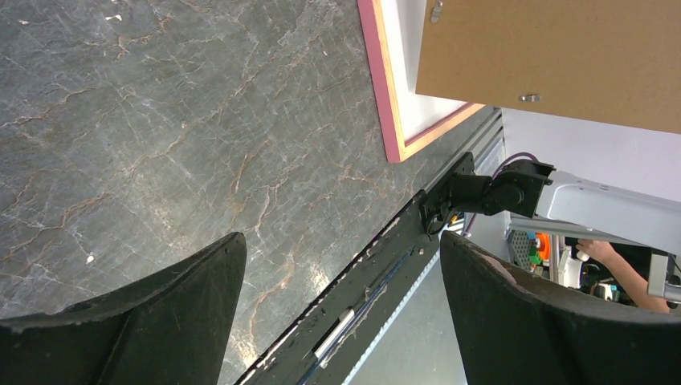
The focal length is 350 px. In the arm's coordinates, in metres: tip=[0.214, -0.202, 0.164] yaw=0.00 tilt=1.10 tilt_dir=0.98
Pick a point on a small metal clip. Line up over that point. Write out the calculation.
Small metal clip: at (434, 19)
Going straight down, the gripper lands at: (184, 212)
Gap right in the picture ≈ 0.267 m
Gap up in the picture ≈ 0.207 m
Picture right, in the arm's axes = (cos(yaw), sin(yaw)) = (cos(0.00), sin(0.00)) = (1.000, 0.000)
Picture up, in the arm's axes = (-sin(yaw), cos(yaw)) = (0.000, 1.000)
Move = gap right × picture right + gap up × picture up = 0.267 × (1.000, 0.000) + 0.207 × (0.000, 1.000) = (0.267, 0.207) m
New position = tip + move = (0.214, -0.202) + (0.267, 0.207) = (0.481, 0.005) m
Distance to move = √(0.267² + 0.207²) = 0.338 m
Lined up before the move (within 0.02 m)? 0.338 ≥ 0.02, so no
